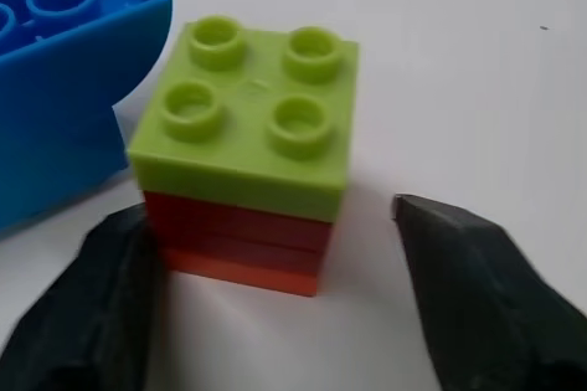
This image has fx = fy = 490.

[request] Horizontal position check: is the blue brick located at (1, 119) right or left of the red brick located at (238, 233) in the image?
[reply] left
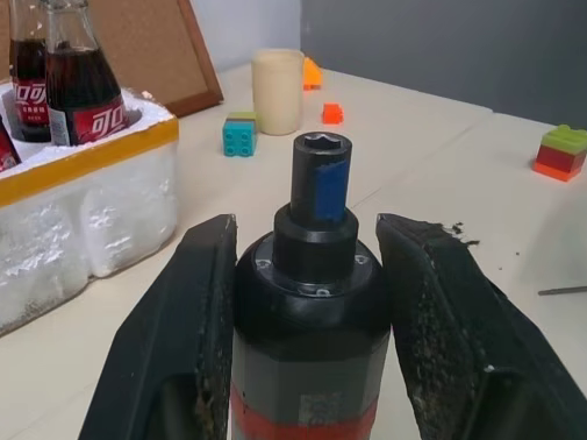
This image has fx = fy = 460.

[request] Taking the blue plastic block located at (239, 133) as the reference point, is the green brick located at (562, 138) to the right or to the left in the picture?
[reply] right
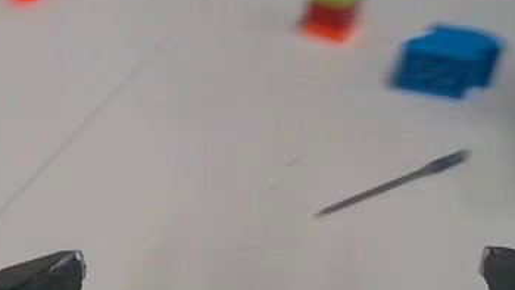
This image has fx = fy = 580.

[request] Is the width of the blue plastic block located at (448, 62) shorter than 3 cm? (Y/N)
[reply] N
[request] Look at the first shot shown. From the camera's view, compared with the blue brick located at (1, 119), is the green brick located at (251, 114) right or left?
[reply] right
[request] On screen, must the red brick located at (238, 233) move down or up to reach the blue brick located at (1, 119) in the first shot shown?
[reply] up
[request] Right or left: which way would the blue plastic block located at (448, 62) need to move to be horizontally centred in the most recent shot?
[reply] left
